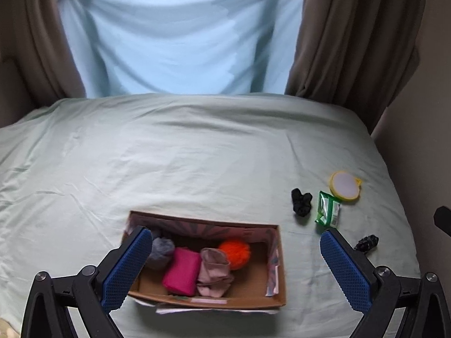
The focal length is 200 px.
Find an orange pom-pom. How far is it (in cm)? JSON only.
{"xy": [236, 251], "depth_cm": 40.2}
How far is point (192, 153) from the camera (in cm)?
62.3
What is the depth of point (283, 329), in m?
0.335
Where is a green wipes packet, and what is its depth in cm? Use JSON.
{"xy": [328, 209], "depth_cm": 51.6}
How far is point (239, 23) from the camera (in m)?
0.720
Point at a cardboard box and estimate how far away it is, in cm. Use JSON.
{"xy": [276, 259], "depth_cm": 36.5}
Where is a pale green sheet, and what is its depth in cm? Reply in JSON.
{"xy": [172, 168], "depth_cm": 57.7}
